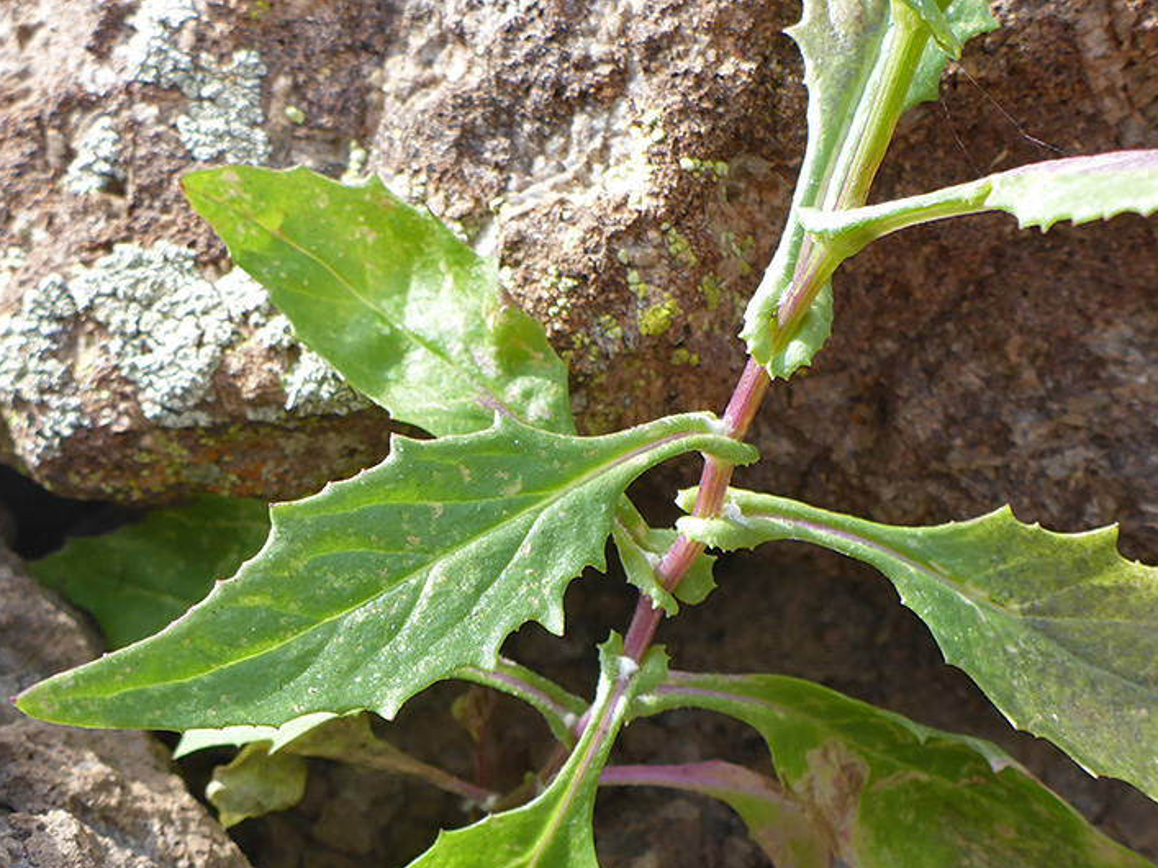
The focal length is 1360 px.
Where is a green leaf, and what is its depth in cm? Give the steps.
Pixel: (385, 582)
Endpoints: (31, 714), (714, 424)
Apparent size = √((714 - 31)² + (714 - 424)²) = 742 px
Physical size ≈ 7.1 cm
Depth = focal length × physical size / apparent size = 1360 × 7.1 / 742 = 13.0 cm
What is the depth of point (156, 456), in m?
0.160
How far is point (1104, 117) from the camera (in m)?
0.160
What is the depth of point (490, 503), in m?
0.134
